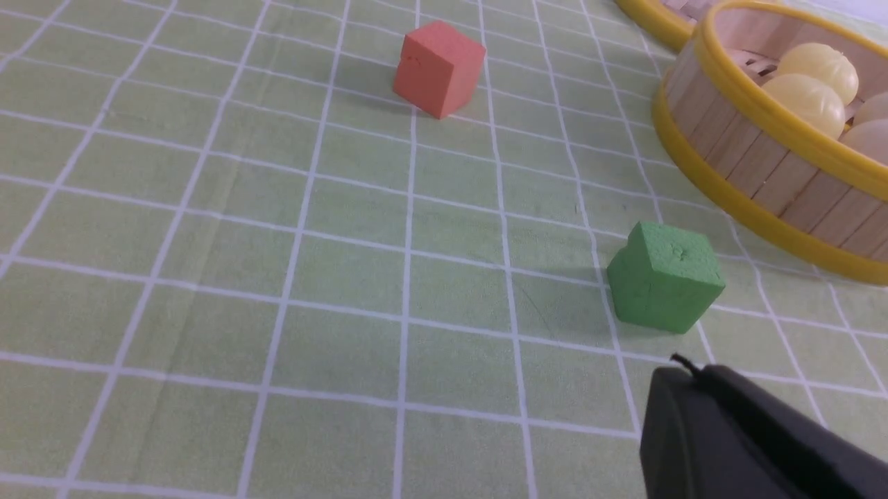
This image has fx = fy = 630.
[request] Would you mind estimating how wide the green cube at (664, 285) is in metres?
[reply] 0.053 m
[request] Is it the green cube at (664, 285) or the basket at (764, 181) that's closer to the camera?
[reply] the green cube
